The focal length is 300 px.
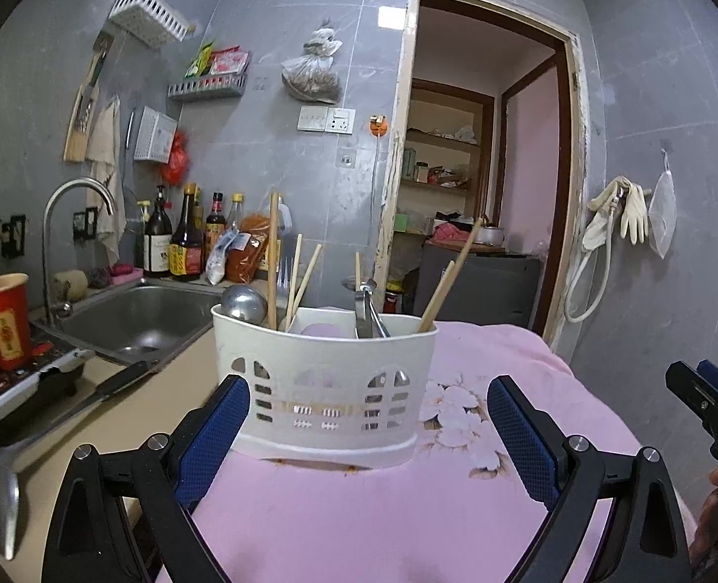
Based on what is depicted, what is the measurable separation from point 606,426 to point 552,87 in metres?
1.715

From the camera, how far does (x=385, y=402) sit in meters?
0.226

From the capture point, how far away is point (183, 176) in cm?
85.0

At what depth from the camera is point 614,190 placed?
706 mm

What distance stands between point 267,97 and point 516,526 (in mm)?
1115

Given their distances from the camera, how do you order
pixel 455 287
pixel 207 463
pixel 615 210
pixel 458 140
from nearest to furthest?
pixel 207 463 → pixel 615 210 → pixel 455 287 → pixel 458 140

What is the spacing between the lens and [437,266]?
1.497 m

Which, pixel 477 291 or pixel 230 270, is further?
pixel 477 291

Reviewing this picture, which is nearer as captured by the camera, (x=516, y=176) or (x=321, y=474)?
(x=321, y=474)

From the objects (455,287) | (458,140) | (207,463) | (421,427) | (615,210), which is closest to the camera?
(207,463)

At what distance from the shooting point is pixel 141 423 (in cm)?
22.0

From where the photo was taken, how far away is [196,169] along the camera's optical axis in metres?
0.850

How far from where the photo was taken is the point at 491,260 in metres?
1.299

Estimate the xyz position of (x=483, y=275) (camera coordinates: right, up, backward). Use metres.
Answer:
(0.571, 0.073, -1.314)

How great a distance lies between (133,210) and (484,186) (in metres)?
2.138

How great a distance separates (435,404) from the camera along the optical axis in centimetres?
34.2

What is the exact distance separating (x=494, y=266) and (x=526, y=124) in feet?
3.363

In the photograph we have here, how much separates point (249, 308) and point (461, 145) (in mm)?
2275

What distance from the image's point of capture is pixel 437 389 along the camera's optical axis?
379 mm

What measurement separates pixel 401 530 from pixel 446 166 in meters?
2.350

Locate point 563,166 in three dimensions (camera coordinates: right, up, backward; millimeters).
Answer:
(815, 505, -933)

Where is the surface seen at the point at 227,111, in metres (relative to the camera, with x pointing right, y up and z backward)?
(-0.440, 0.598, -0.805)

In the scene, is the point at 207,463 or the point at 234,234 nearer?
the point at 207,463
